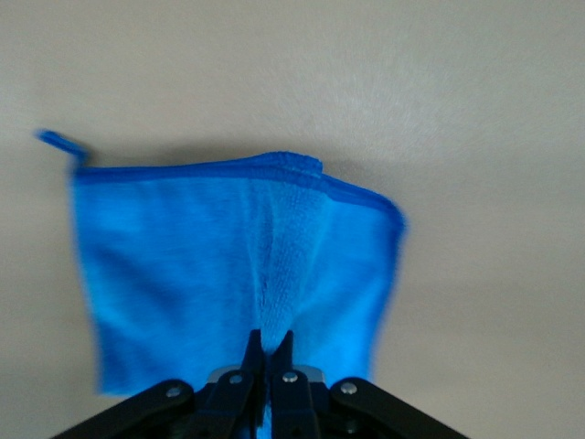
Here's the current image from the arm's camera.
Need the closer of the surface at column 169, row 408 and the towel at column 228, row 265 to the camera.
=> surface at column 169, row 408
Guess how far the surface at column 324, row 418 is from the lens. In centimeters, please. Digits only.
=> 10.5
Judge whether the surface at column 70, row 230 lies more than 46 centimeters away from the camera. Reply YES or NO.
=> NO
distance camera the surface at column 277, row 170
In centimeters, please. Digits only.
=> 16.9
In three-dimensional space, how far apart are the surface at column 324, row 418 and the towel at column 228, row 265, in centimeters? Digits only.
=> 9.9
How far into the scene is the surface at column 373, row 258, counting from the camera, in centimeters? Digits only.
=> 19.3
